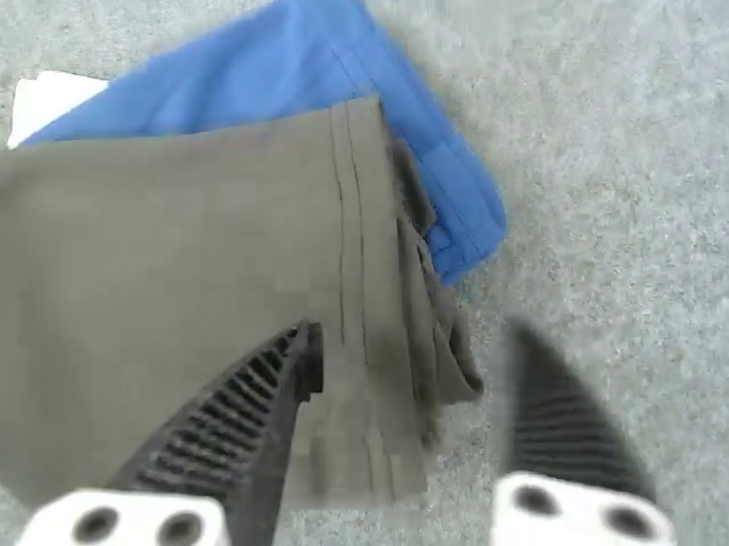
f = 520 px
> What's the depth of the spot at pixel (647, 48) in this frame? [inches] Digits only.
10.4
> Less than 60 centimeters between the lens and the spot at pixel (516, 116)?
Yes.
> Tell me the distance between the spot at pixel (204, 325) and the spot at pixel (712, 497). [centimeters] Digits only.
22.7
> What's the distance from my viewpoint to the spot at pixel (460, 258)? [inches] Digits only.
8.1
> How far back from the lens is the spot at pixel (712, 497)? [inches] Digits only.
8.8
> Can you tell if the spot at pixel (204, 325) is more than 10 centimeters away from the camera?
Yes.
